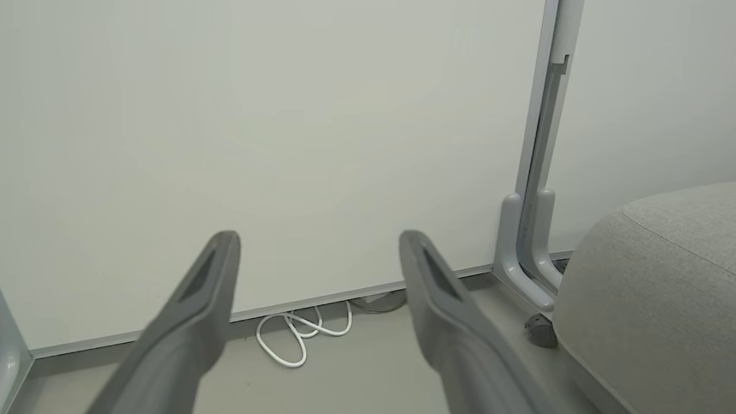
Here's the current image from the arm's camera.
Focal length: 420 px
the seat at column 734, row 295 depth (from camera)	433mm.
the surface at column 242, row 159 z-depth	659mm.
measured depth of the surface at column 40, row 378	713mm.
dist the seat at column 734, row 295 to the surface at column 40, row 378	1041mm.
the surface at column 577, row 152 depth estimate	873mm.
